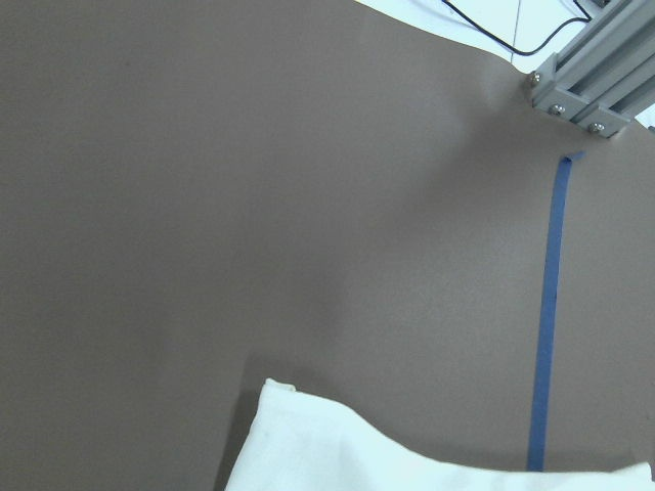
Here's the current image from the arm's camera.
The distance from the camera to the point at 60,110 is 24.8 cm.
In this image, the point at 500,246 is behind the point at 123,285 by roughly 6.5 cm.
Checking the point at 103,260 against the point at 462,269, the one with less depth is the point at 103,260.
The depth of the point at 476,399 is 25.6 cm.
The camera sees the point at 206,388 at a depth of 22.3 cm.
The distance of the point at 123,285 from the point at 462,269 is about 18.4 cm.
The vector from the point at 103,260 to the point at 206,388 has a length of 7.9 cm.
